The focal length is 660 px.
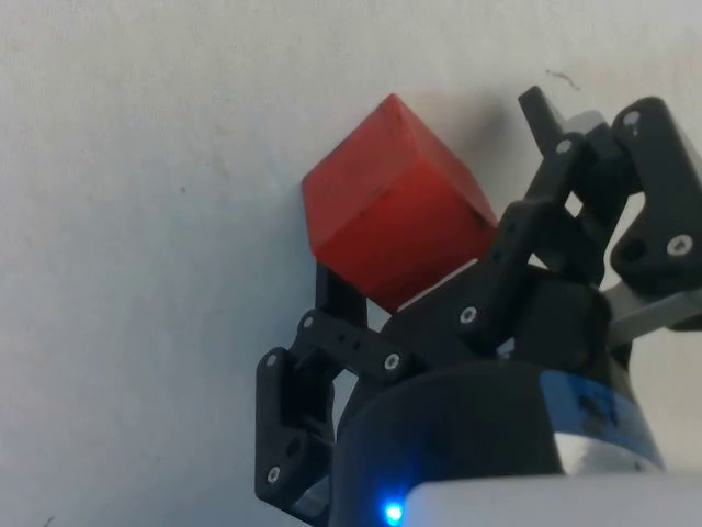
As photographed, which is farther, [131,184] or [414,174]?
[131,184]

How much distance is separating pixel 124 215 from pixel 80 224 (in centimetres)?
1.7

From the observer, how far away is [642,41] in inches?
9.55

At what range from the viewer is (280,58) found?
0.229 m

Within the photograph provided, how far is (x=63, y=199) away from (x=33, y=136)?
26 millimetres

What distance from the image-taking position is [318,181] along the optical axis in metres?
0.244

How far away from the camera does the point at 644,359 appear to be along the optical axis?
342 mm

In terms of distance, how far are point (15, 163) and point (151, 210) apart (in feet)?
0.159

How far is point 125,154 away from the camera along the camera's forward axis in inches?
9.52

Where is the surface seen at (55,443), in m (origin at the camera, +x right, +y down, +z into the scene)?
(-0.143, 0.081, 0.325)

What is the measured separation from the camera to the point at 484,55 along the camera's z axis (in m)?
0.238

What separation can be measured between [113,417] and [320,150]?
168mm

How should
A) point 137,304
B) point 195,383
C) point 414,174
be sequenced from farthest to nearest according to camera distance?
point 195,383 > point 137,304 > point 414,174

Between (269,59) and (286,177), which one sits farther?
(286,177)

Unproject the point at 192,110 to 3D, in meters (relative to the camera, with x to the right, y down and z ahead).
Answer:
(-0.056, -0.058, 0.235)

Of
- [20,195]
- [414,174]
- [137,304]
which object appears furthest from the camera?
[137,304]

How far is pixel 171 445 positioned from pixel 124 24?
0.206 meters

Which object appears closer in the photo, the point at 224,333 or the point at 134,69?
the point at 134,69

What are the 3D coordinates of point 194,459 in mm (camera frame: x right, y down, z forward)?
(-81, 95, 345)

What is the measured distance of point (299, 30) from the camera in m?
0.224

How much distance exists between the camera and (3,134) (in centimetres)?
23.2

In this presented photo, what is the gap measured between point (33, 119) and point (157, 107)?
0.137ft

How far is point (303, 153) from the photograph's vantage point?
250mm
